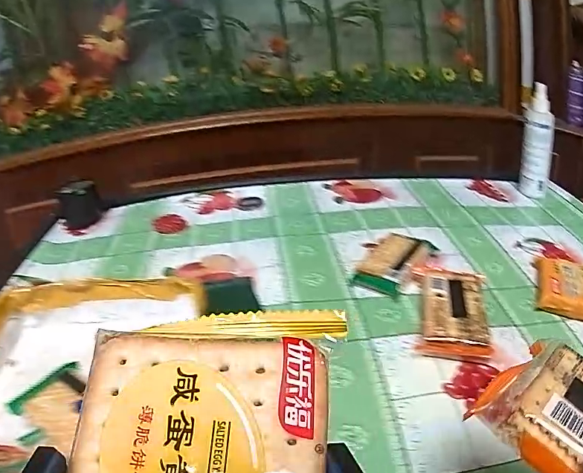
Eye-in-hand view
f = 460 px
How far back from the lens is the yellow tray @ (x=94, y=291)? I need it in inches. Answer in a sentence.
The depth of the yellow tray @ (x=94, y=291) is 14 in.
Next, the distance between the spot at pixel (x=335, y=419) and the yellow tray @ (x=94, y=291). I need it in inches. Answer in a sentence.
The direct distance between the spot at pixel (x=335, y=419) and the yellow tray @ (x=94, y=291) works out to 9 in.
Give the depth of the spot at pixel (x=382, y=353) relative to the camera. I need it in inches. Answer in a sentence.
In this image, the depth of the spot at pixel (x=382, y=353) is roughly 13 in.
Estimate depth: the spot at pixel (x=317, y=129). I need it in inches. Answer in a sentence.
The spot at pixel (x=317, y=129) sits 51 in from the camera.
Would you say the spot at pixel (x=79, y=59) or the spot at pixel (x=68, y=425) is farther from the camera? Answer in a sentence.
Between the spot at pixel (x=79, y=59) and the spot at pixel (x=68, y=425), the one lying at greater depth is the spot at pixel (x=79, y=59).
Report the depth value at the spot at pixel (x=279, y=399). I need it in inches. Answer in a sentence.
Looking through the camera, the spot at pixel (x=279, y=399) is about 4 in away.
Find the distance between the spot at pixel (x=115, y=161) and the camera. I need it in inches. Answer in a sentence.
Along the camera's viewing axis, the spot at pixel (x=115, y=161) is 48 in out.
